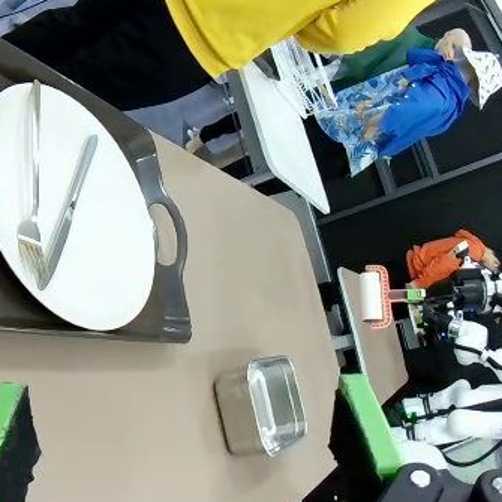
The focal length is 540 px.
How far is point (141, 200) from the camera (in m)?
0.627
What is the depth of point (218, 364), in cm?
71.2
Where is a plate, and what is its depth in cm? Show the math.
Pixel: (102, 282)
Opposite edges: (6, 90), (123, 324)
Apparent size = √((123 - 6)² + (324 - 90)²) = 262 px
Real size ≈ 24.9 cm
Distance from the camera = focal length · real size / apparent size = 540 · 24.9 / 262 = 51.3 cm
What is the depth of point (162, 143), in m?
0.792
